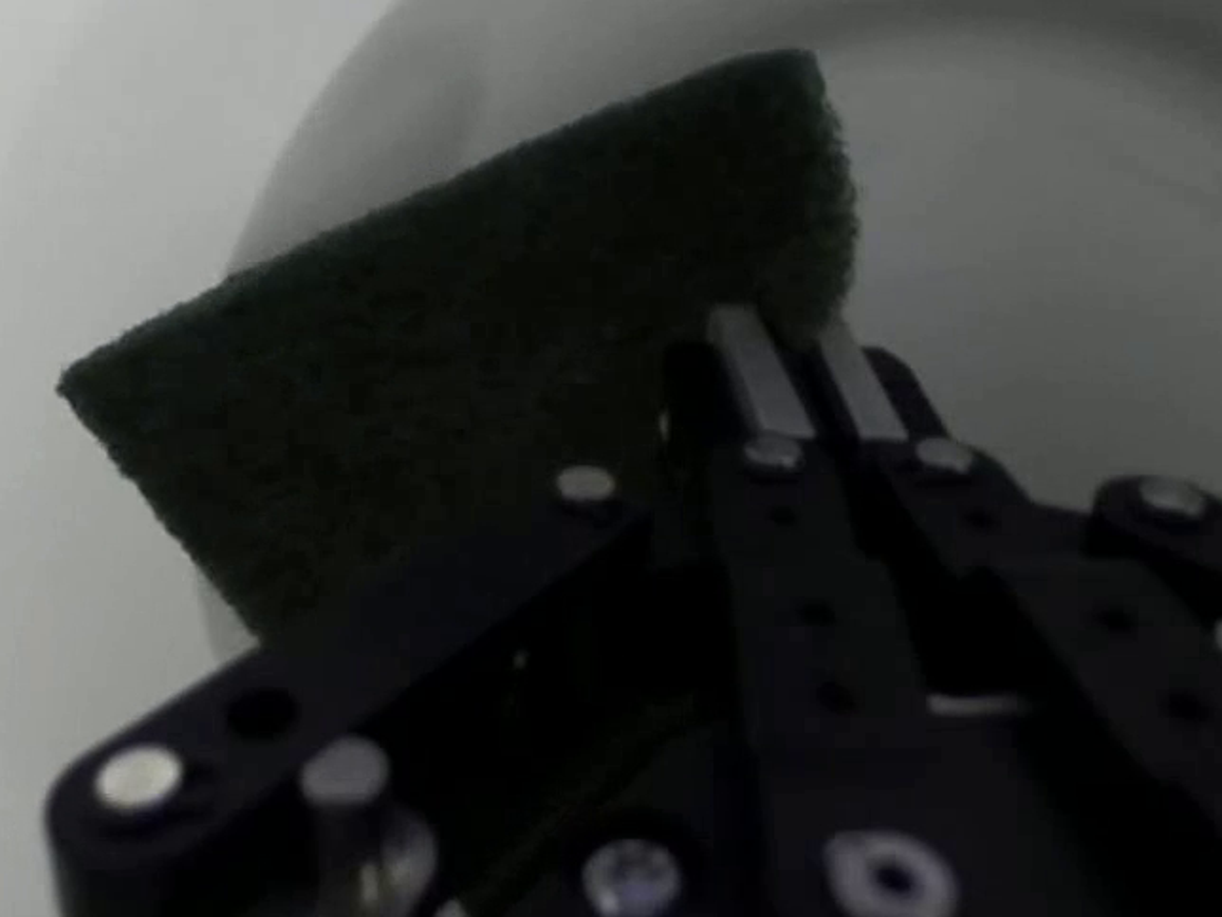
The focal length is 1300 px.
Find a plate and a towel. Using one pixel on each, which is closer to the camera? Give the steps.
Plate: pixel (1147, 240), depth ≈ 20.3 cm
Towel: pixel (462, 336), depth ≈ 16.9 cm
Comparison: 16.9 < 20.3
Closer to the camera: towel
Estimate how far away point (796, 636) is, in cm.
9.4
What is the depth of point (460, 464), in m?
0.172
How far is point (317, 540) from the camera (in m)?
0.171
